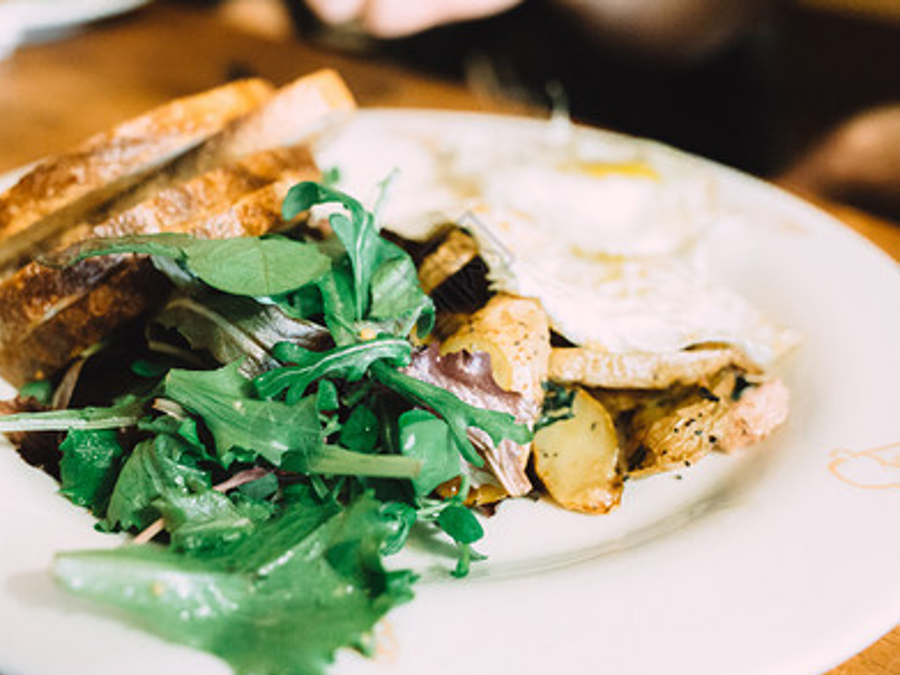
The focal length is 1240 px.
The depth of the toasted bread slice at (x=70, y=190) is 303mm.
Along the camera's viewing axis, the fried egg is 349mm out.
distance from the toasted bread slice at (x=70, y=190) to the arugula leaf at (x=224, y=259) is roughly 64mm
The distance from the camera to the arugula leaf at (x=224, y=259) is 260mm.
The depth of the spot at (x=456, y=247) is 304mm.
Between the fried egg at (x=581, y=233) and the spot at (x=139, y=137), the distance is 125mm.
